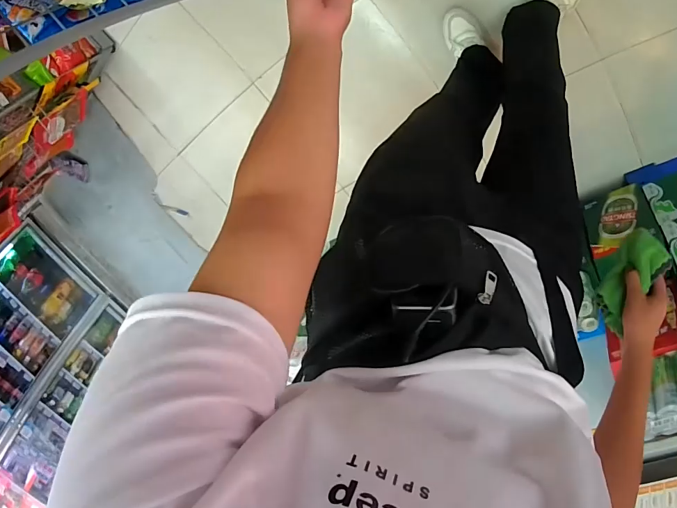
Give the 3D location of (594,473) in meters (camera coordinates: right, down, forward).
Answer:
(0.195, 0.160, 0.248)

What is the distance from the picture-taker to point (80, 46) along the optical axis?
3.857 ft

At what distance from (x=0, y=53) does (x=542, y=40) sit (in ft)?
3.245

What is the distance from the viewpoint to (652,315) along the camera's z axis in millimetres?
449

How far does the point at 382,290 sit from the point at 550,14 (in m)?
0.911

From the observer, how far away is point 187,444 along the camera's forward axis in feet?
0.562

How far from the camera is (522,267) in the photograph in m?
0.433

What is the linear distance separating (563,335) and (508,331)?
9.4cm

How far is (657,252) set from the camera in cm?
47.5

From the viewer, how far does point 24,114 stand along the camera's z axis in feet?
3.459

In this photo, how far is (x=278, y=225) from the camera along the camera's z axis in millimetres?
300

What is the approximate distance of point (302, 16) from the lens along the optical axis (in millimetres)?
430

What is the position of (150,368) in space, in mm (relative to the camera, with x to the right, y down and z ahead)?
(-93, 56, 191)

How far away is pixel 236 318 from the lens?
239 mm

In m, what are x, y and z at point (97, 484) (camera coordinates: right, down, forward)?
(-0.099, 0.094, 0.137)

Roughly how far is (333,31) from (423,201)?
22.3 cm

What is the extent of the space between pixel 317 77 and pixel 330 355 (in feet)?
0.914
